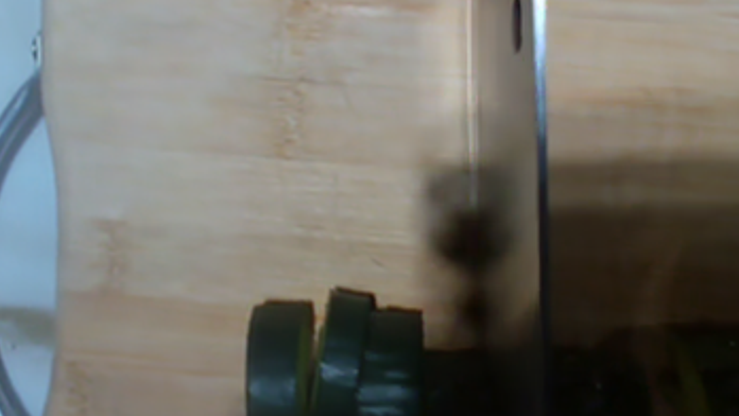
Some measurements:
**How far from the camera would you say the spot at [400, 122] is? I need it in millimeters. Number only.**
242

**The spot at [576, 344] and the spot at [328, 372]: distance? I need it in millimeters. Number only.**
70

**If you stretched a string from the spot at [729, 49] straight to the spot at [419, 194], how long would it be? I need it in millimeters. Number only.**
82

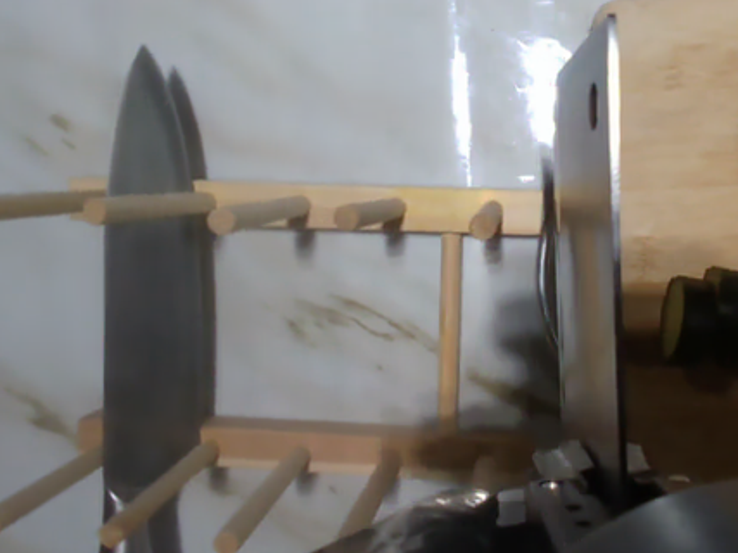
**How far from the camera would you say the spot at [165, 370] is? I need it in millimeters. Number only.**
346

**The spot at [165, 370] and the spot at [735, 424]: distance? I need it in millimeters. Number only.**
247

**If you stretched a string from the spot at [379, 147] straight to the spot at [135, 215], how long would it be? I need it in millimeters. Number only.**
119

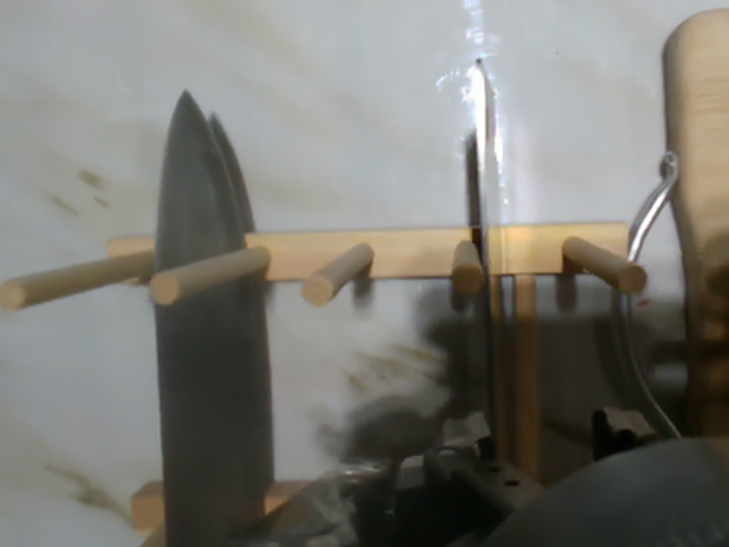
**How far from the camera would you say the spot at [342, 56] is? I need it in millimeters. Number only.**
287

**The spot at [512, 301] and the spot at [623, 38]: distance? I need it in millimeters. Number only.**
116

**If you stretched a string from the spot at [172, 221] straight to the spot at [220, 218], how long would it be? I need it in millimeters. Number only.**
18

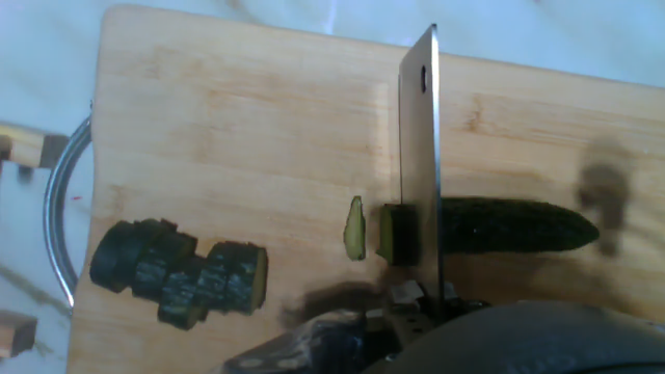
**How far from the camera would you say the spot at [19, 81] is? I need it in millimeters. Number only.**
287

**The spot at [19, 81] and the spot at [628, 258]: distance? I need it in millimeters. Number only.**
359

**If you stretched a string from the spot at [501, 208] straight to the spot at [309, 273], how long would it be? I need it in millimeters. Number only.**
96

